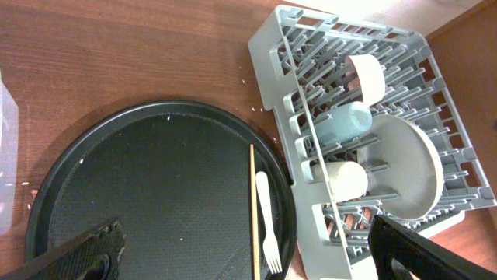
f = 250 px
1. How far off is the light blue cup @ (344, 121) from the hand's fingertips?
approximately 39.7 centimetres
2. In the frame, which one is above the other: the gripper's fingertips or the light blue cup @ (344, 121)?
the light blue cup @ (344, 121)
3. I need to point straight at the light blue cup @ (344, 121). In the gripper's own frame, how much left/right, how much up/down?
right 16.9 centimetres / down 9.5 centimetres
